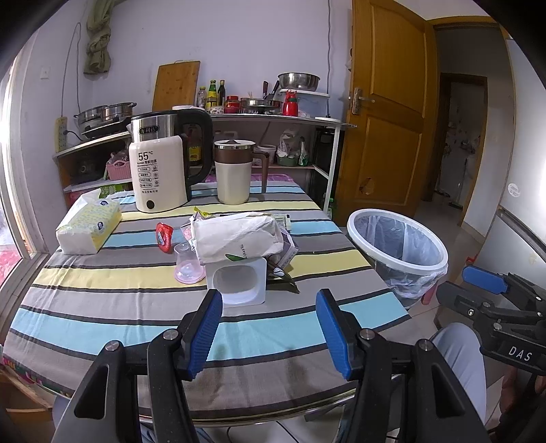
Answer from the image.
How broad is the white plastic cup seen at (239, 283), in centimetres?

6.3 cm

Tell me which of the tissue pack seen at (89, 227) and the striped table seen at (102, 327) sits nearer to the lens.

The striped table

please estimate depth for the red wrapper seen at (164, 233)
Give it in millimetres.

286 mm

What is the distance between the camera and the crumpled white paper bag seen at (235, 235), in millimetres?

194 mm

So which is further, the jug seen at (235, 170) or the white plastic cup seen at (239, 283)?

The jug

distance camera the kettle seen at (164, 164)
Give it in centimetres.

37.4 cm

